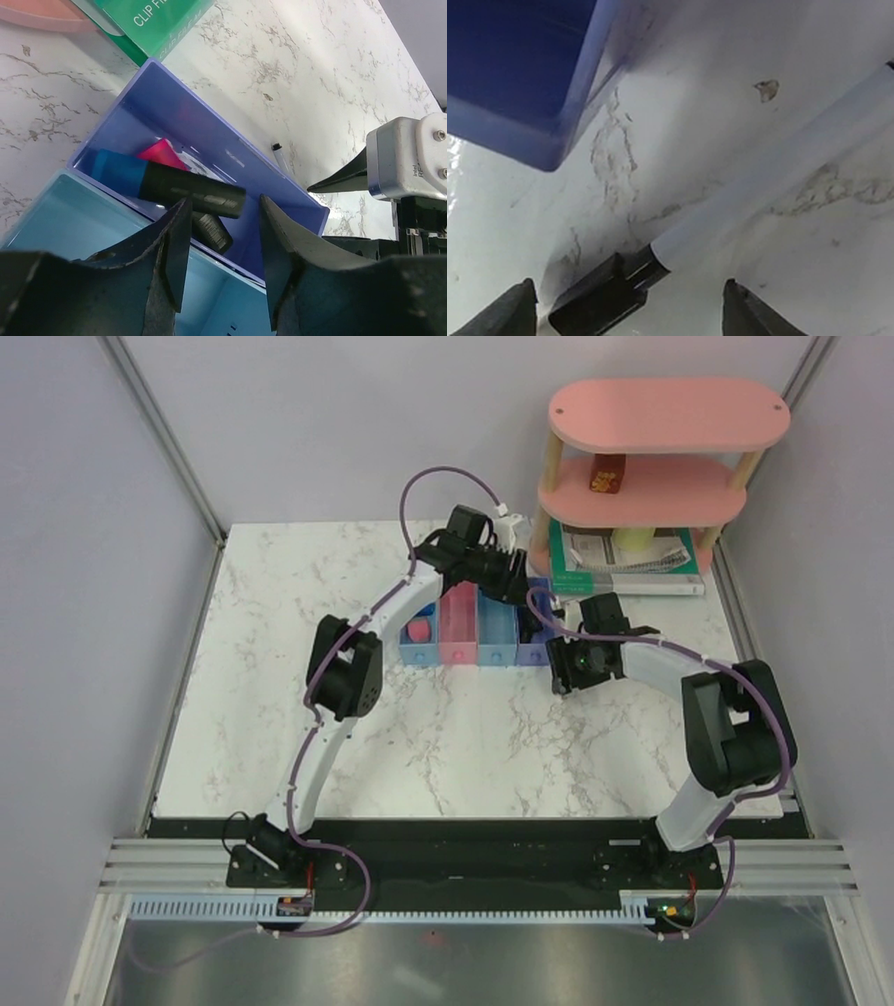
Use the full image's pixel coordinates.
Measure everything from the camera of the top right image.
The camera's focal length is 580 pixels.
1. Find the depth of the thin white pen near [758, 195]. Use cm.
14.3
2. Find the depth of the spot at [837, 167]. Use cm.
14.0
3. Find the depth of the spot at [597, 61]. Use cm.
6.6
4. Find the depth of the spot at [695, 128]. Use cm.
14.0
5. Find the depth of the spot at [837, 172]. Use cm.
14.0
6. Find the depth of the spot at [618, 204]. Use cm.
14.6
